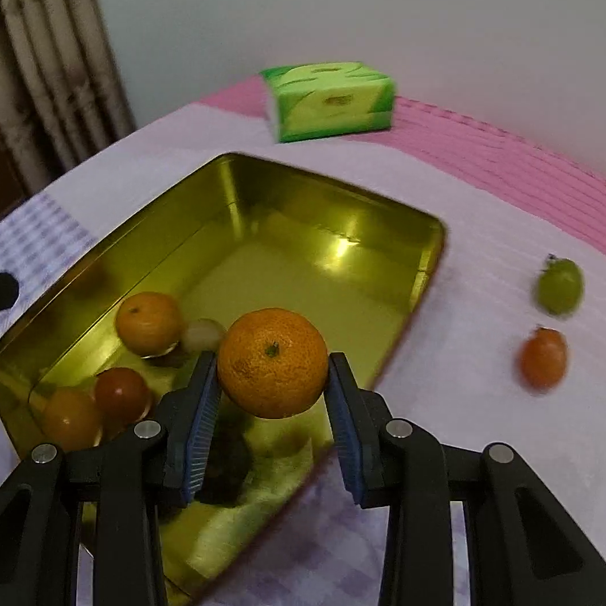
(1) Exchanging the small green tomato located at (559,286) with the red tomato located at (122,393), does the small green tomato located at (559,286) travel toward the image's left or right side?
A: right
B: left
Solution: B
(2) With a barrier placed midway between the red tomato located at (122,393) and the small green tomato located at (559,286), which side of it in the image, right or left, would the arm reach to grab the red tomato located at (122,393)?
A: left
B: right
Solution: A
